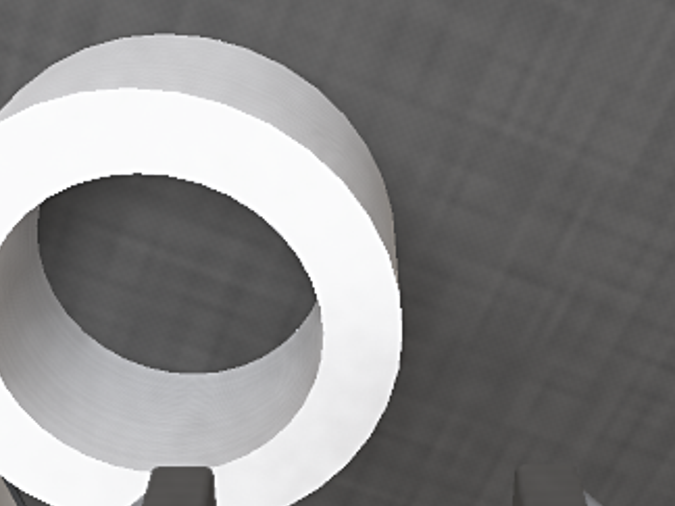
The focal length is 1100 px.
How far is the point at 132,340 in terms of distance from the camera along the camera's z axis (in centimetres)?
30.3

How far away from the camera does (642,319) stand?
0.298 m

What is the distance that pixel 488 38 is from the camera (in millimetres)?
269

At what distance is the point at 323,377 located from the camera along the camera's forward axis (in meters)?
0.252

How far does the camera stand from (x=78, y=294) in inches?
11.72
